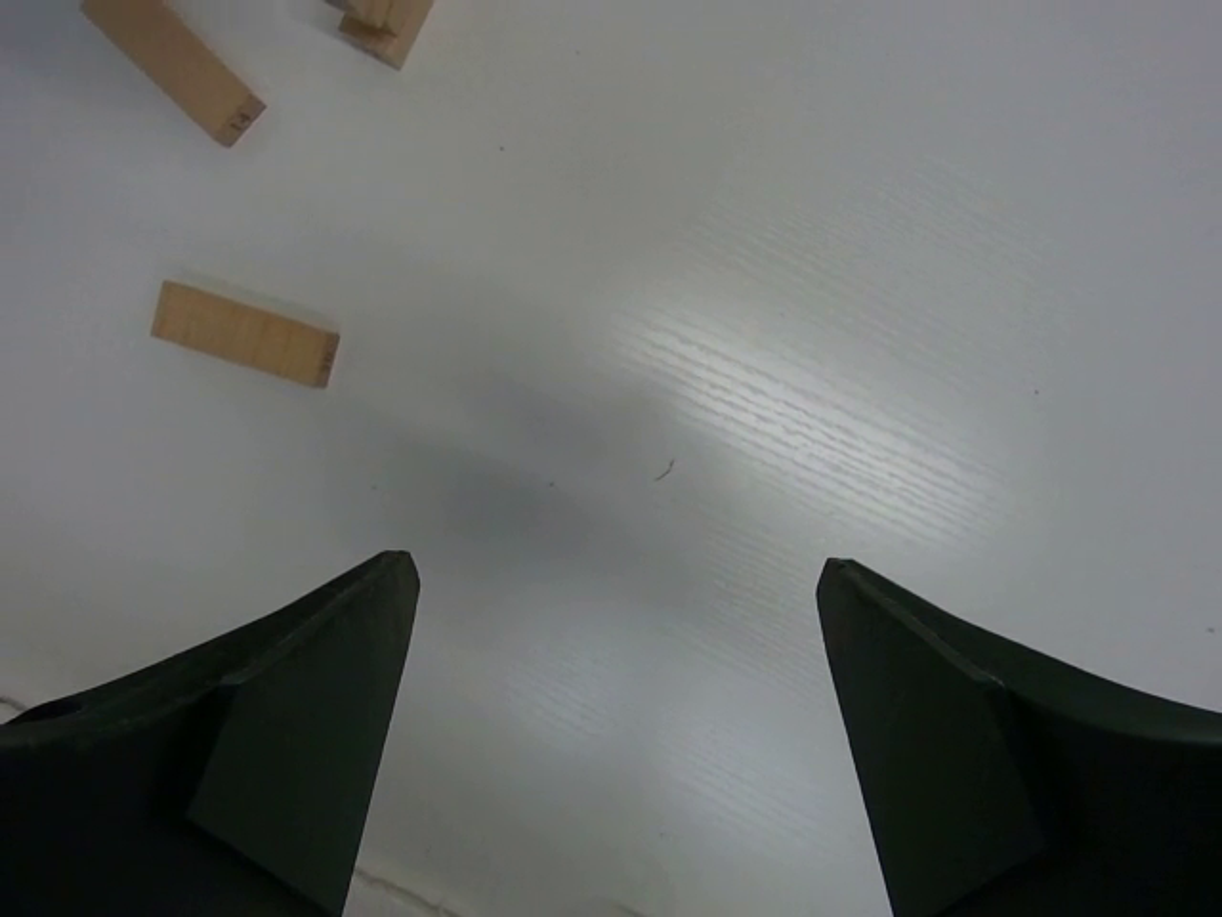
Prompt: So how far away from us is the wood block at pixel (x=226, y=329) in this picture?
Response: 32 cm

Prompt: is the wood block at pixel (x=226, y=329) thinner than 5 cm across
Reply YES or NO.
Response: YES

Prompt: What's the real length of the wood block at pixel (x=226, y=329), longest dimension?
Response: 8 cm

